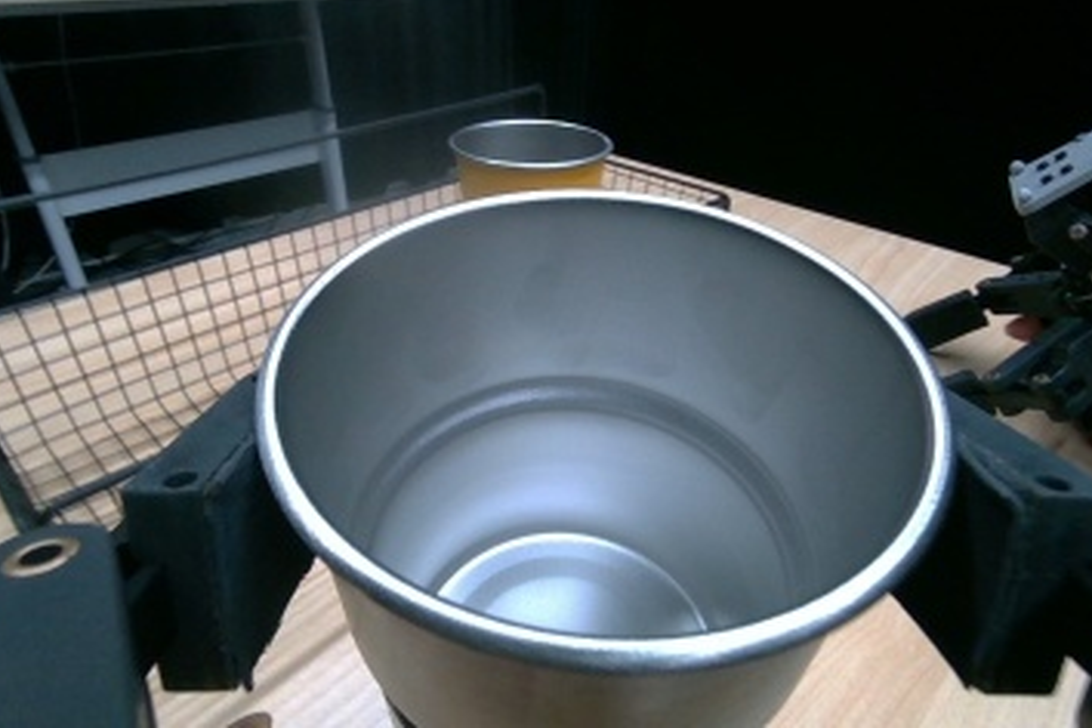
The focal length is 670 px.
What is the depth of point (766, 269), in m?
0.090
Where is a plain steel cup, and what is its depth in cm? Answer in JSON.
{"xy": [606, 421], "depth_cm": 12.0}
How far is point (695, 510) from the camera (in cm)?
11.7
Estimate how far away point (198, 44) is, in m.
1.821
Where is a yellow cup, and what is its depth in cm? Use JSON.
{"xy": [538, 143], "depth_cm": 39.0}
